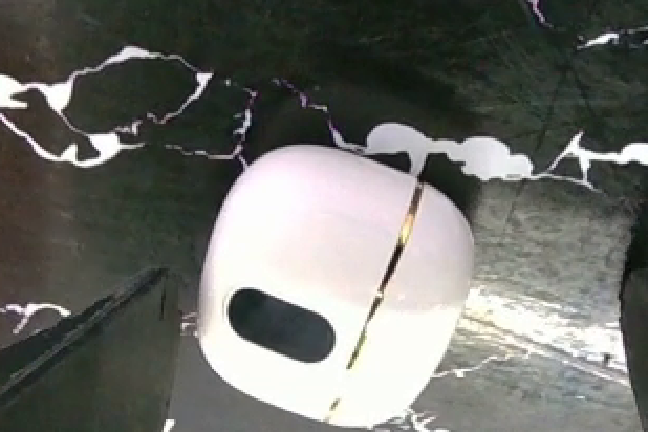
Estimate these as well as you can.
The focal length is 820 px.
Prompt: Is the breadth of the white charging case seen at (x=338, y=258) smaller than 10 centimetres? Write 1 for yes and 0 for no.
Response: 1

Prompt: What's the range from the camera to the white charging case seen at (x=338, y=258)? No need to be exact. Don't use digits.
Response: Thirteen centimetres.

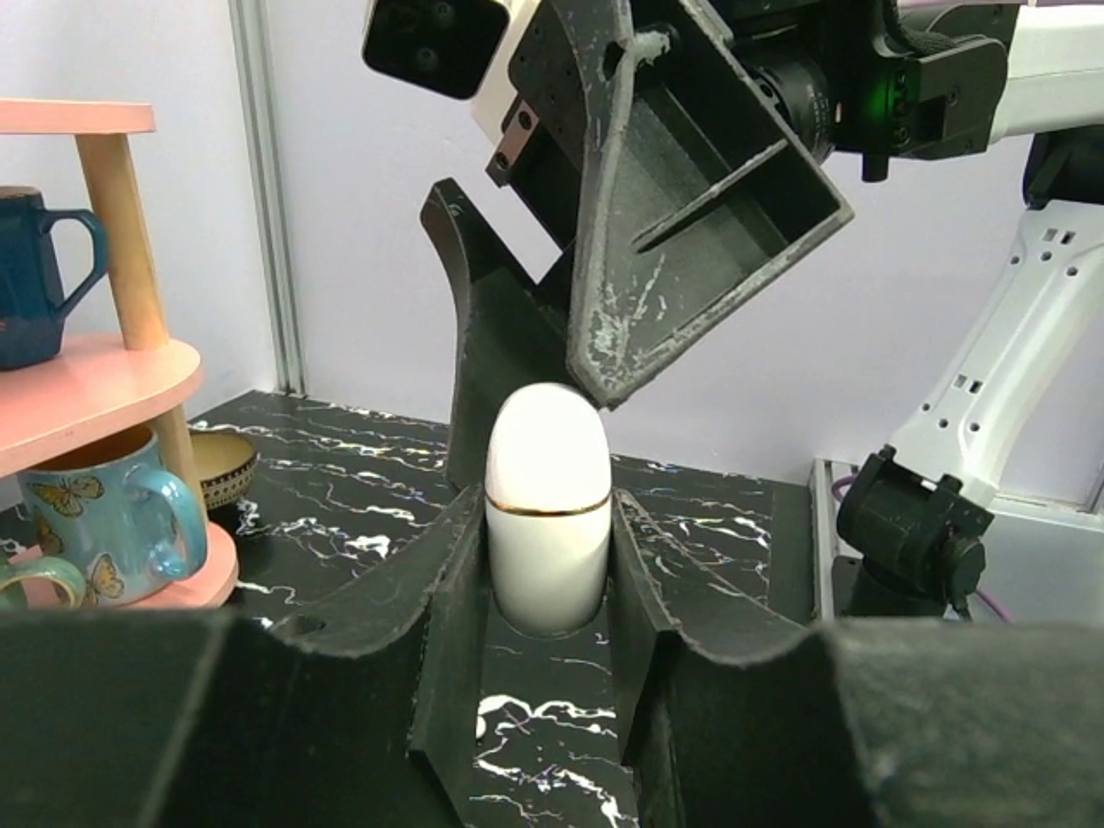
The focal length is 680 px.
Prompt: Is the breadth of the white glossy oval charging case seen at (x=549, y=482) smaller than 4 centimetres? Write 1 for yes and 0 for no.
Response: 1

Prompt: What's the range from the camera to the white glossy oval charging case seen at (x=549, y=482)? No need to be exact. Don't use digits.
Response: Twelve centimetres.

